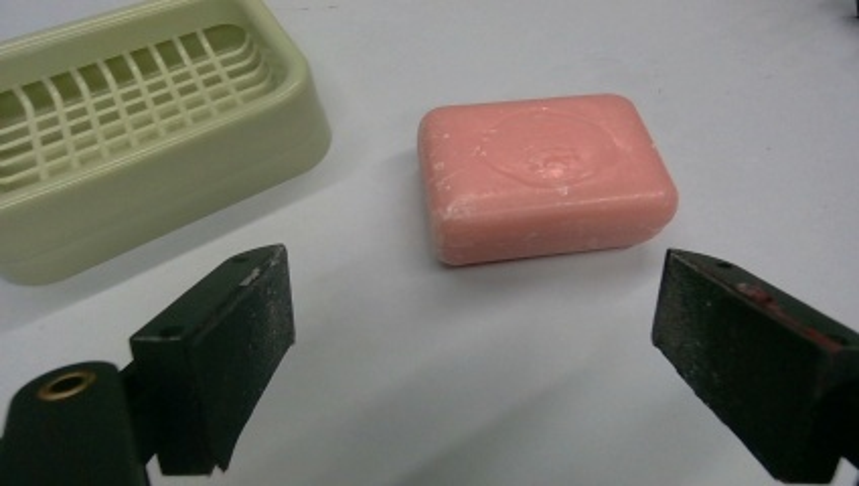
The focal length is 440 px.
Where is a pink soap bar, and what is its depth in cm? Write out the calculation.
Location: (548, 179)
Edges: (425, 189), (661, 162)
Apparent span = √((661 - 425)² + (189 - 162)²) = 238 px
Physical span ≈ 7.4 cm
Distance from the camera = focal length × physical span / apparent span = 440 × 7.4 / 238 = 13.7 cm
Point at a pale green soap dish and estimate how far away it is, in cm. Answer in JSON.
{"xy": [163, 116], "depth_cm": 16.5}
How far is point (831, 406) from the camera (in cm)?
5.9
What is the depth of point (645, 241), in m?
0.155
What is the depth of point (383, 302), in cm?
14.2
